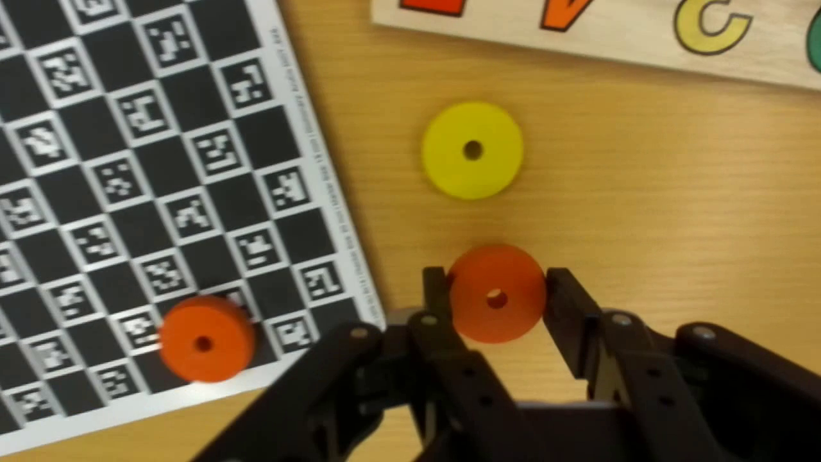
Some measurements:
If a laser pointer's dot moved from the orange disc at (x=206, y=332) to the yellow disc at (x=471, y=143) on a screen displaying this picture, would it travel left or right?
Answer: right
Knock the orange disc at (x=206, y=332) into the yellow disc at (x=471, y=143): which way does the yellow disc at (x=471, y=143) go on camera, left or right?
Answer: right
